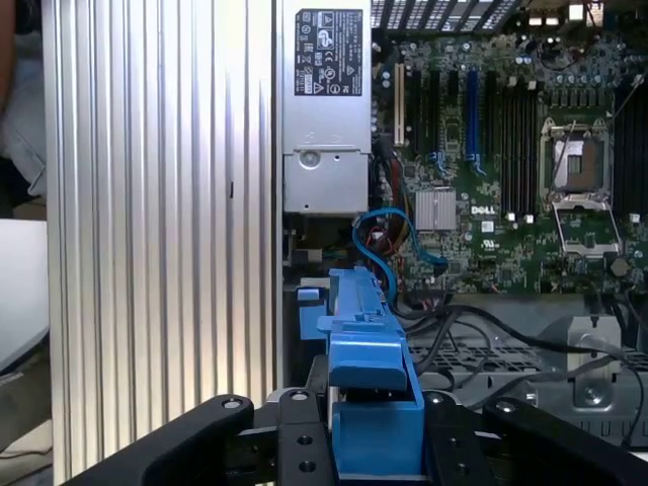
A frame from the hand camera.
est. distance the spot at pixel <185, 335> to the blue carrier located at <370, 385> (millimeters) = 397
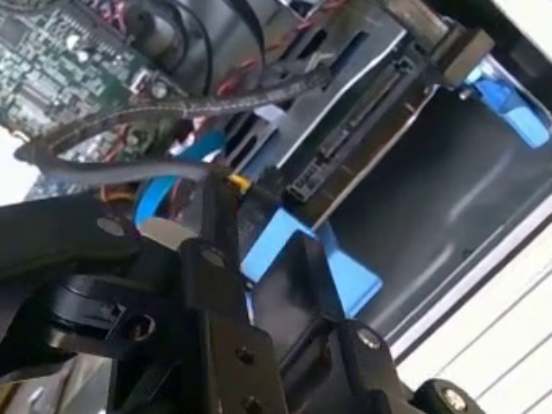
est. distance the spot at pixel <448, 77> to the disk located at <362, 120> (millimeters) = 49
